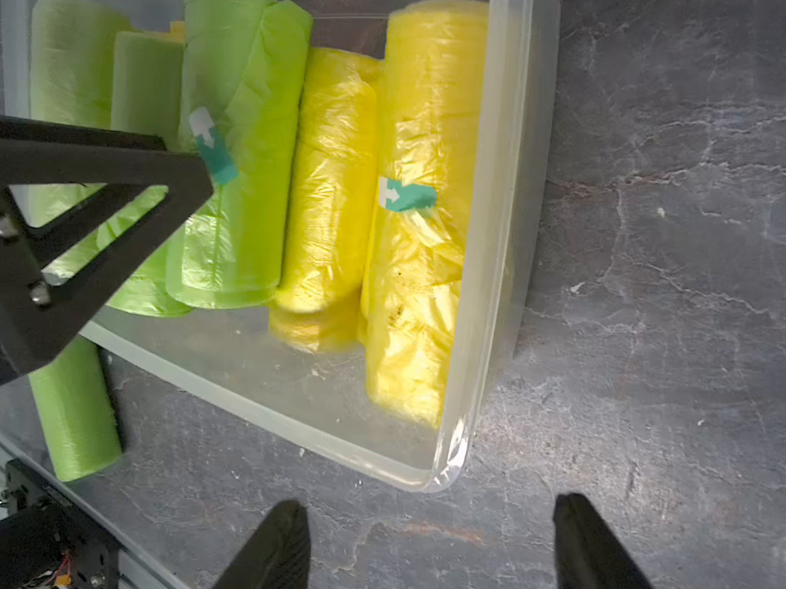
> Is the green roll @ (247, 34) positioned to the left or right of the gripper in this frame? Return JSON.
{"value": "left"}
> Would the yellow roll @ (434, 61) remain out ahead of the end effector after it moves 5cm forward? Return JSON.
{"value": true}
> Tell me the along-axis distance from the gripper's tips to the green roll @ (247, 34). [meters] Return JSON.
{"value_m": 0.157}
